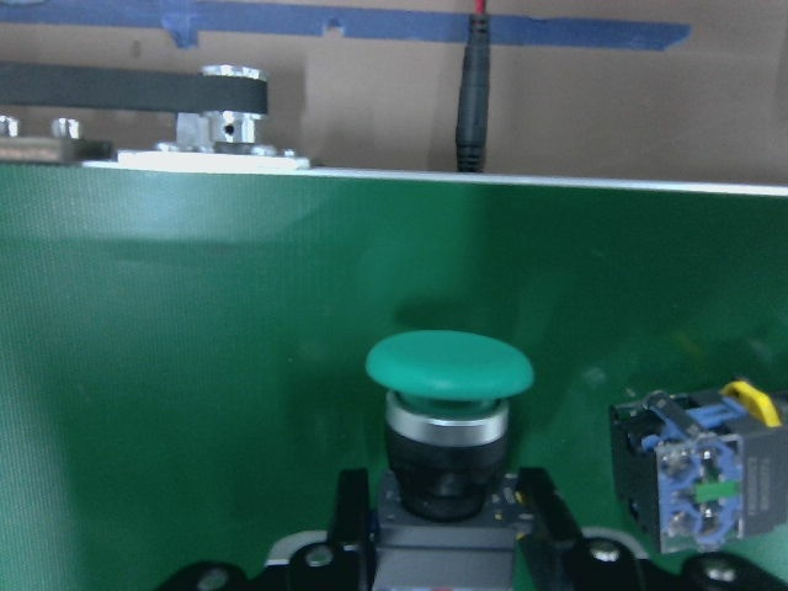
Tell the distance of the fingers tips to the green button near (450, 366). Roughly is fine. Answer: Approx. 2 inches
